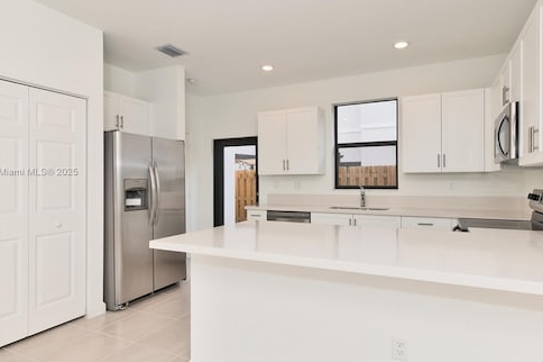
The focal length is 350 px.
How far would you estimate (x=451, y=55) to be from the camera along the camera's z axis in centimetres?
361

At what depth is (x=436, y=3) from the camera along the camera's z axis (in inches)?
99.8

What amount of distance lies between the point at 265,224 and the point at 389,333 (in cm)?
111

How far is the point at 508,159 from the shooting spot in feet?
7.36

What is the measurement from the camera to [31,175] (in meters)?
2.75

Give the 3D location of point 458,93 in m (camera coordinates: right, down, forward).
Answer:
(1.98, -0.92, 3.51)

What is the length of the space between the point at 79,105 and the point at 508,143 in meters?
3.39

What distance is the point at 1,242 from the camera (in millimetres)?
2578

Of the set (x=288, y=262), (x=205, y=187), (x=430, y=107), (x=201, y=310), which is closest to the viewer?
(x=288, y=262)

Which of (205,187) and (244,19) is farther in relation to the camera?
(205,187)

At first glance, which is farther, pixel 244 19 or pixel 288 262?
pixel 244 19

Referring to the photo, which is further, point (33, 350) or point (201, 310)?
point (33, 350)

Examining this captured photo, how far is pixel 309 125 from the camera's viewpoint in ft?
14.5

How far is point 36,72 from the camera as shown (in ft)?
8.97

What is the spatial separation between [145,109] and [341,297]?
131 inches

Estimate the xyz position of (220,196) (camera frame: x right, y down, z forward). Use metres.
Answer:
(-0.80, 0.24, 5.56)

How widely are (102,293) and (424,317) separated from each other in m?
2.90

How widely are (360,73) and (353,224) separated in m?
1.93

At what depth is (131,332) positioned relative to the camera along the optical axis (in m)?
2.88

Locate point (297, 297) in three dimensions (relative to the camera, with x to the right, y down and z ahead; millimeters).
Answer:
(145, 614, 1839)

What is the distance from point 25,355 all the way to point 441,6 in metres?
3.96

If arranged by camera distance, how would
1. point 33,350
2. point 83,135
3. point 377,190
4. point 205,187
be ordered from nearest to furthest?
point 33,350 < point 83,135 < point 377,190 < point 205,187

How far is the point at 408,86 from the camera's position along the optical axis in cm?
408
